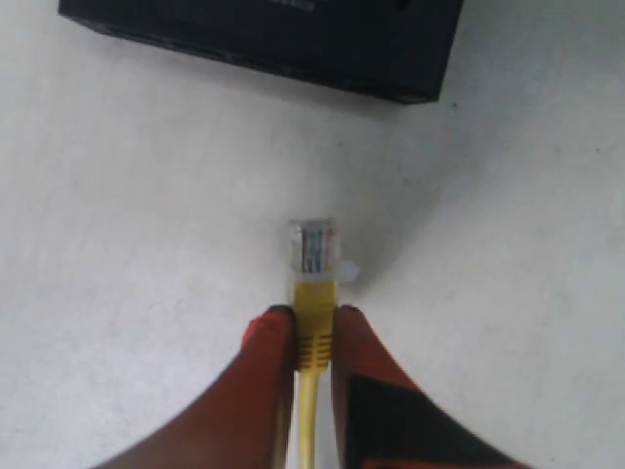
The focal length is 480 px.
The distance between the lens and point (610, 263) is fourteen centimetres.
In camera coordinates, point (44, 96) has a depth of twelve centimetres.
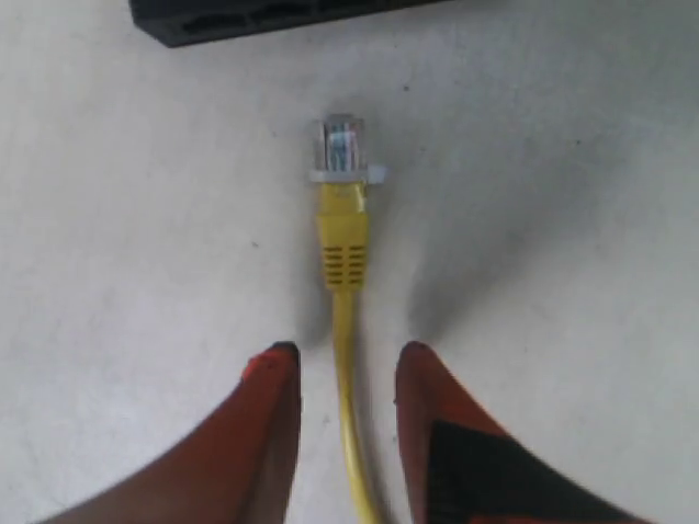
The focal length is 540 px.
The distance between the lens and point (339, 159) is thirteen centimetres.
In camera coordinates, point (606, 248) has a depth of thirteen centimetres.
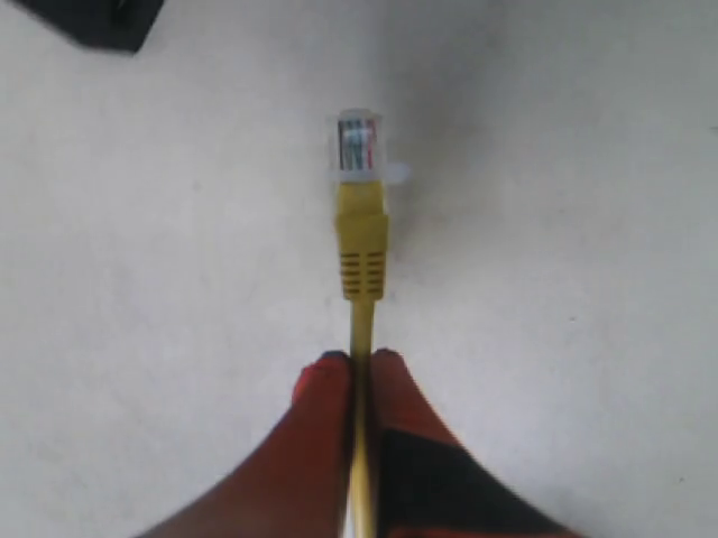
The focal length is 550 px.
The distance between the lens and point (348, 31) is thirteen centimetres.
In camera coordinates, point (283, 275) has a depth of fifteen centimetres.
